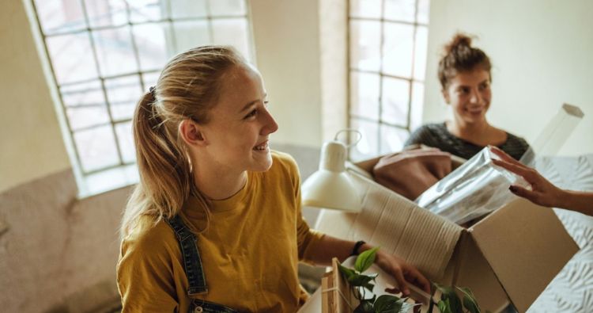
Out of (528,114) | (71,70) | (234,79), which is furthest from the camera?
(71,70)

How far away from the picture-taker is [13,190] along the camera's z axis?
238 centimetres

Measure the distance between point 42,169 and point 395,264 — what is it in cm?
200

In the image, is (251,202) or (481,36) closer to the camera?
(251,202)

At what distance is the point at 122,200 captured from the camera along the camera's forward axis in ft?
9.23

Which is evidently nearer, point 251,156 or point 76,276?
point 251,156

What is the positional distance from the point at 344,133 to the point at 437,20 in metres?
1.04

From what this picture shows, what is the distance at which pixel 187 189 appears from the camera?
128 centimetres

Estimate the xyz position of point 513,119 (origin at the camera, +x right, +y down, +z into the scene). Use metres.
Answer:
(1.00, -0.17, 2.19)

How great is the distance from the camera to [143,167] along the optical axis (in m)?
1.26

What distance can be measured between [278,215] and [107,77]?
1.78 meters

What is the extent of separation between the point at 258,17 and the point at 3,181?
163 centimetres

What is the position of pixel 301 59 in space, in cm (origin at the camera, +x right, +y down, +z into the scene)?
(3, -59, 291)

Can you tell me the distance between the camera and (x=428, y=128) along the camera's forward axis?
2.03 metres

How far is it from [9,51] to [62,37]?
0.33 meters

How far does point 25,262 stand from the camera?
246 cm

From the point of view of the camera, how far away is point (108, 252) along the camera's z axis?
283 centimetres

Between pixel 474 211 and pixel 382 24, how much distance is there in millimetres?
1786

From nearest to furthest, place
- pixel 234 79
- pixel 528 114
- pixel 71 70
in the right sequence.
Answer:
pixel 234 79 < pixel 528 114 < pixel 71 70

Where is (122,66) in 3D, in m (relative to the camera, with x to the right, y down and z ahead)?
(-1.01, -0.52, 2.77)

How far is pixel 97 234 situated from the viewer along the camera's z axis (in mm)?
2773

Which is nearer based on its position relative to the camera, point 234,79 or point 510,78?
point 234,79

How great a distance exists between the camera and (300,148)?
10.3ft
